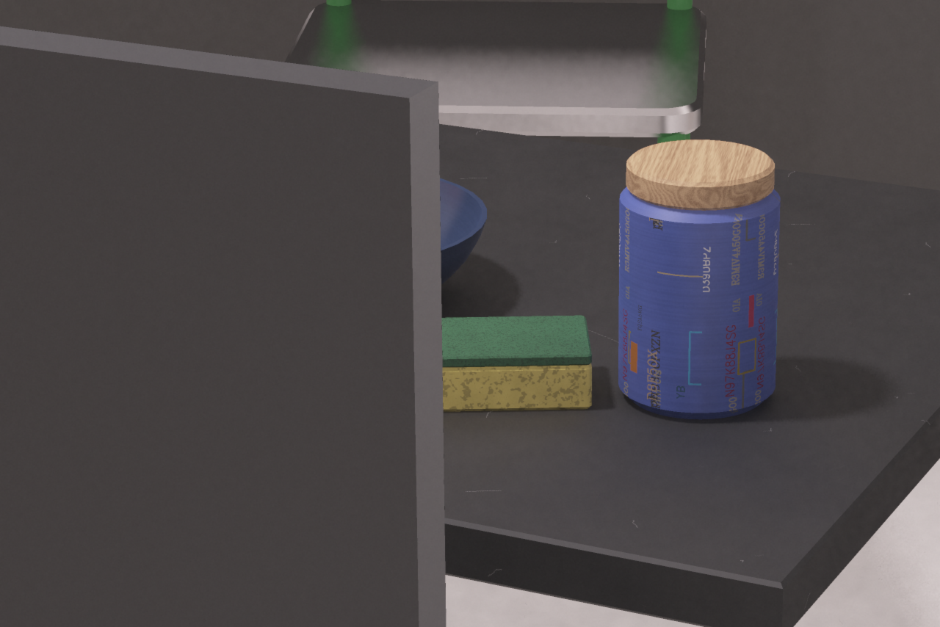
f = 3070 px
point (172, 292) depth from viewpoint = 1.01 m
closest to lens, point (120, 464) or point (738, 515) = point (120, 464)
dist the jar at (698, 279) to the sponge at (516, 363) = 0.11 m
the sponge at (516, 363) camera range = 1.57 m
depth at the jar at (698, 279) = 1.54 m
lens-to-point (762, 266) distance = 1.55 m
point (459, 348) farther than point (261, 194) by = 0.60 m
